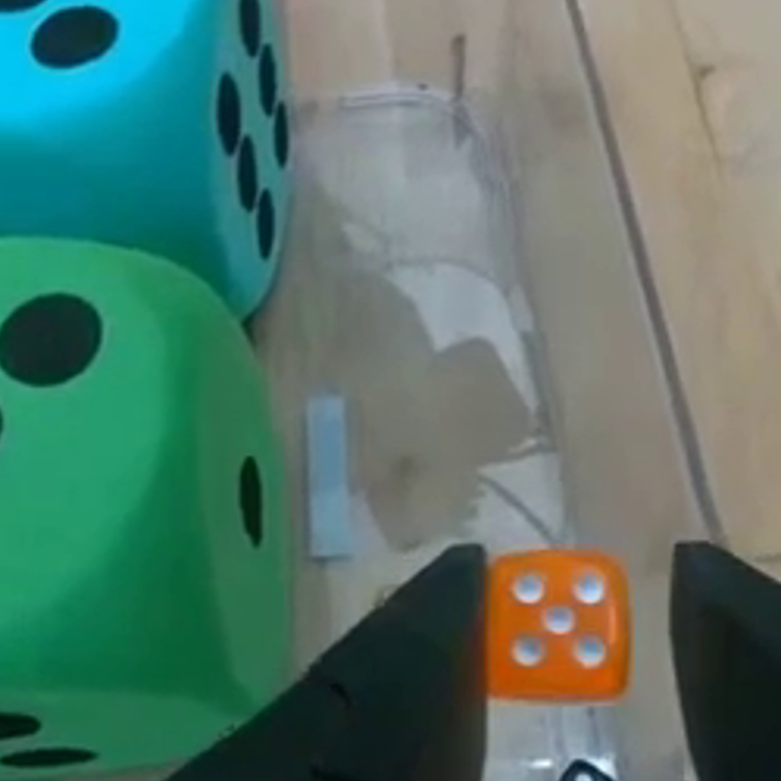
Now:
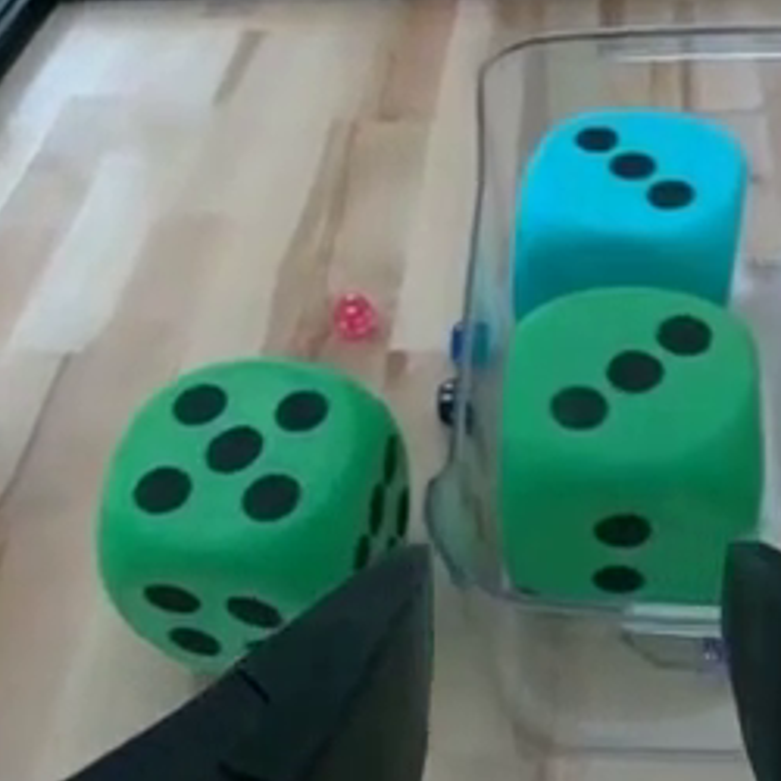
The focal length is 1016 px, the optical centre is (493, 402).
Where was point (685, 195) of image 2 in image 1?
[102, 33]
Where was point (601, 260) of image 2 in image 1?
out of view
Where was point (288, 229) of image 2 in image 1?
out of view
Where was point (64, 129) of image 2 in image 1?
out of view
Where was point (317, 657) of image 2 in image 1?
on the gripper
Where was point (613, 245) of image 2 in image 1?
out of view
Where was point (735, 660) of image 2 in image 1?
on the gripper
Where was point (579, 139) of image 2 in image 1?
out of view
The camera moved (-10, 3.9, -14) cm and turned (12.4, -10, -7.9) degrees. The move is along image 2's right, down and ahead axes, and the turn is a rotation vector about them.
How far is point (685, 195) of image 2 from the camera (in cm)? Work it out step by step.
In image 1: (102, 33)
Lens distortion: small
Corrected for the turn = (102, 33) rotated by (-12.4, 10, 7.9) degrees = (344, 245)
Disparity in x = 344 - 685 = -341 px
Pixels from centre = 344 - 493 = -149 px
Depth = (focal length * move right - pixels from centre * move ahead) / disparity = (1016 * (-10) - (-149) * (-14)) / (-341) = (-10160 - 2086) / (-341) = -12246 / (-341) = 35.9 cm
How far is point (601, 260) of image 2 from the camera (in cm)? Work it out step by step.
In image 1: out of view, so can't triangulate
Estimated depth ~ 35.2 cm
